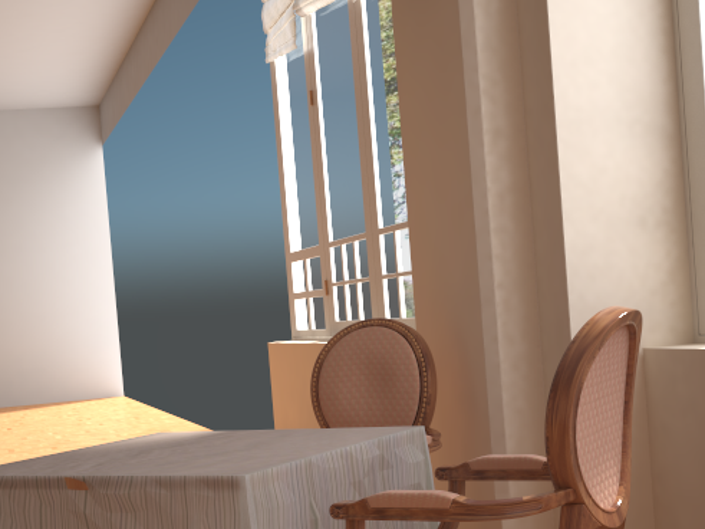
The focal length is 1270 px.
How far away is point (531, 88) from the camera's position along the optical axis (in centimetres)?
345

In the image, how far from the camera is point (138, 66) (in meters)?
13.6

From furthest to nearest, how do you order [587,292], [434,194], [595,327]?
[434,194]
[587,292]
[595,327]

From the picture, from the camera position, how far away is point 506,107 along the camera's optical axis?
3495 millimetres

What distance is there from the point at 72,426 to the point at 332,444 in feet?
34.1

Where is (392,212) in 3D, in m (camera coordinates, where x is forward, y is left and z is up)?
(5.70, -0.17, 0.23)

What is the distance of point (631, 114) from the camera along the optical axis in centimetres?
340

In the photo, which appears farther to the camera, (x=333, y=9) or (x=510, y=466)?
(x=333, y=9)

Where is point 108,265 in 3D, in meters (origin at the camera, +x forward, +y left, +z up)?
(17.41, 3.36, -0.01)

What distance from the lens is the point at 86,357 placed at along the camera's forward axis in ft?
56.6

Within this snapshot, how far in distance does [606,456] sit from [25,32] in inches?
451

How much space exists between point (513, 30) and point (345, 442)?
4.39 ft

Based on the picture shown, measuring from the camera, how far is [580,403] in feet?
7.54

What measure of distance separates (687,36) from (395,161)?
2.34 meters

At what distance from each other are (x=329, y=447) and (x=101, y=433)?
9207mm

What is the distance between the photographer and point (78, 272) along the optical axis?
1728 centimetres

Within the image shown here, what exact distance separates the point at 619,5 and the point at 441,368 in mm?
1129

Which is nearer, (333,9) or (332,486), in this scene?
(332,486)

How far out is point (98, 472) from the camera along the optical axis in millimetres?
2517

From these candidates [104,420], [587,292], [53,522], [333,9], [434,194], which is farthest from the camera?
[104,420]

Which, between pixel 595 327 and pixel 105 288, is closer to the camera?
pixel 595 327

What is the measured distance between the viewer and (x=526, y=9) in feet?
11.4

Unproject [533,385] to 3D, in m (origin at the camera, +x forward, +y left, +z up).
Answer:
(3.48, -0.49, -0.33)
